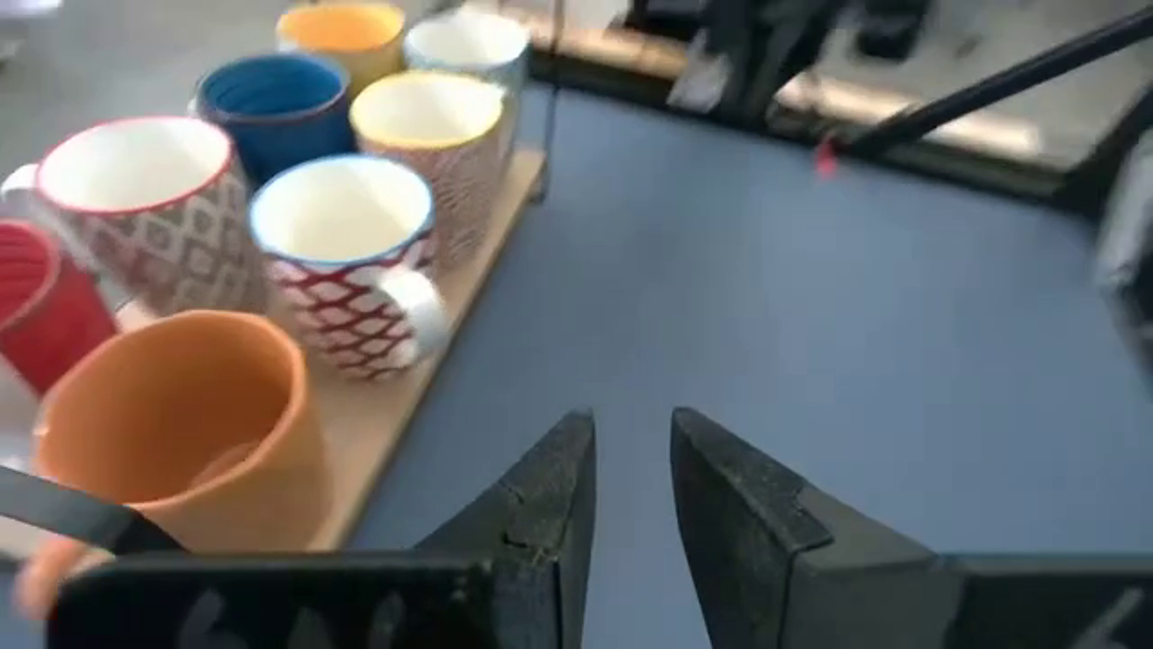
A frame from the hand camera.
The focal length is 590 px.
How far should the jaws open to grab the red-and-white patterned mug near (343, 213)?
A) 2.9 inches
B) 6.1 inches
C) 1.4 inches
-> A)
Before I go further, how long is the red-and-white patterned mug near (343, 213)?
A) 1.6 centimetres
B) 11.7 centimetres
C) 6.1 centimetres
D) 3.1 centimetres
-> B)
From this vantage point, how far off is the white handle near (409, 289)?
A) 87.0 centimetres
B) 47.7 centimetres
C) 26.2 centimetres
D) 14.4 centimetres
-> C)
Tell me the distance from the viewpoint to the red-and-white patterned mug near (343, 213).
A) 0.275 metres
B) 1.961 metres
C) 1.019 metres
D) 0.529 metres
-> A)
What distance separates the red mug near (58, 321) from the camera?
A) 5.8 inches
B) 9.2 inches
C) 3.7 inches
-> B)
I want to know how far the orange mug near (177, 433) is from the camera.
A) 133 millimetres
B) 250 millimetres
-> B)
